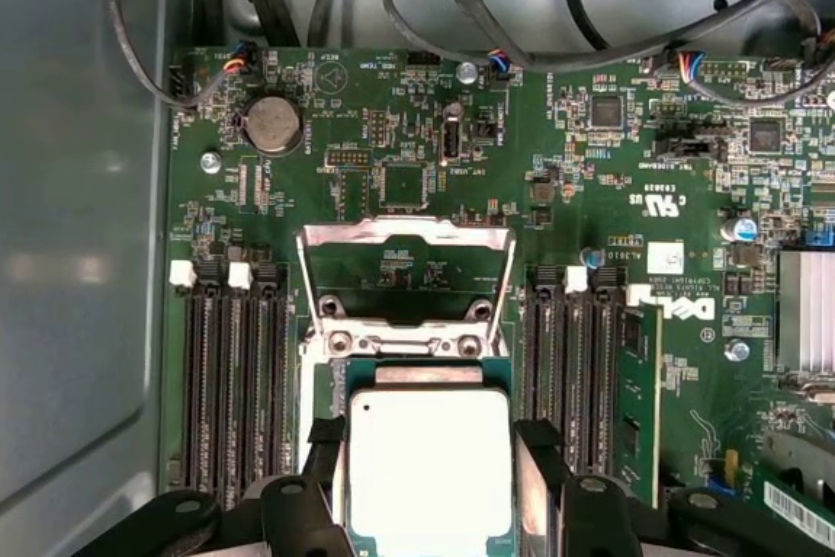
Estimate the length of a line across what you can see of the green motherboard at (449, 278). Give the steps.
Physical span ≈ 21.9 cm
Edges: (171, 277), (785, 280)
Apparent span = √((785 - 171)² + (280 - 277)²) = 614 px
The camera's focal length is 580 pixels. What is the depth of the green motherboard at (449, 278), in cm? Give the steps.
Depth = focal length · physical span / apparent span = 580 · 21.9 / 614 = 20.7 cm
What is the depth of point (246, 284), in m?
0.196
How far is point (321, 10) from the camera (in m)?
0.229
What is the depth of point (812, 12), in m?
0.204
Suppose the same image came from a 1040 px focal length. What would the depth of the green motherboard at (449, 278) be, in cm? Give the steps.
Depth = focal length · physical span / apparent span = 1040 · 21.9 / 614 = 37.1 cm
